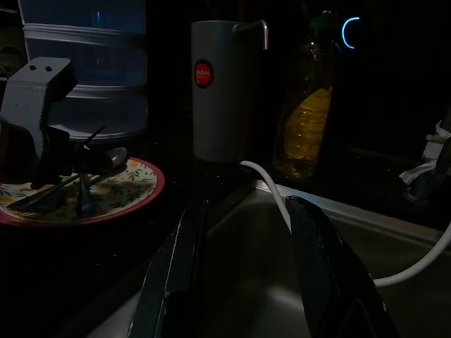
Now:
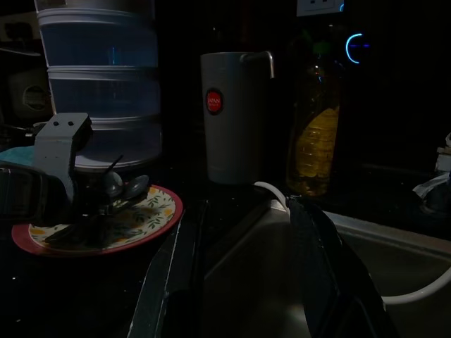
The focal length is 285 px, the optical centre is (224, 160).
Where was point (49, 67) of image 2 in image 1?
[25, 25]
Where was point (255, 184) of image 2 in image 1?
[241, 163]
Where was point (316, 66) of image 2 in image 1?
[312, 43]
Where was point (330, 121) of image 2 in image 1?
[321, 102]
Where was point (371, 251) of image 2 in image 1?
[353, 235]
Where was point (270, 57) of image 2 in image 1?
[265, 27]
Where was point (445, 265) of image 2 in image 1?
[423, 251]
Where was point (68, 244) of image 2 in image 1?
[39, 214]
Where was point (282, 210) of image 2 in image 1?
[267, 191]
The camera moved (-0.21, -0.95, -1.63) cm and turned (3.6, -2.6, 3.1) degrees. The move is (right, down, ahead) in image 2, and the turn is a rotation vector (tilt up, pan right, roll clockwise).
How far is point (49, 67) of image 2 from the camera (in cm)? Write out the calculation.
Match in image 1: (25, 25)
Lens distortion: small
With the camera's turn undone = (25, 25) rotated by (-3.6, 2.6, -3.1) degrees = (42, 60)
Parallax in x = 42 − 49 = -7 px, too small to triangulate
Depth by eye ≈ 63.4 cm
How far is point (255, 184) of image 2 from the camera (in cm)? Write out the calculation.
Match in image 1: (241, 163)
Lens distortion: small
With the camera's turn undone = (241, 163) rotated by (-3.6, 2.6, -3.1) degrees = (255, 180)
Parallax in y = 180 − 184 = -4 px, too small to triangulate
Depth by eye ≈ 53.6 cm
